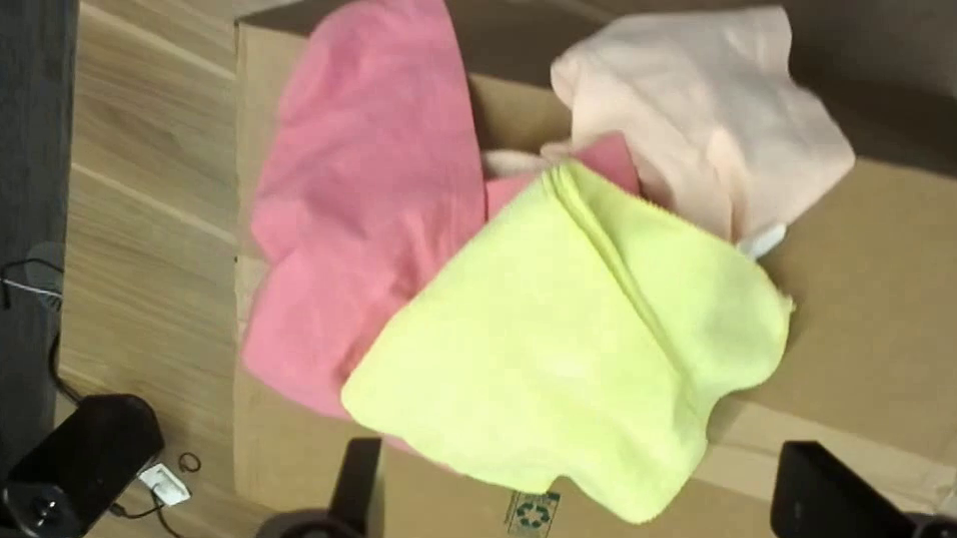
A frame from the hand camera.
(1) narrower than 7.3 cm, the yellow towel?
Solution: No
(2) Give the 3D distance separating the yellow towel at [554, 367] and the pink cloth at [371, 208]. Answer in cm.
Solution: ~11.8 cm
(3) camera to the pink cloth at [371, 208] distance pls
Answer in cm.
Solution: ~36.1 cm
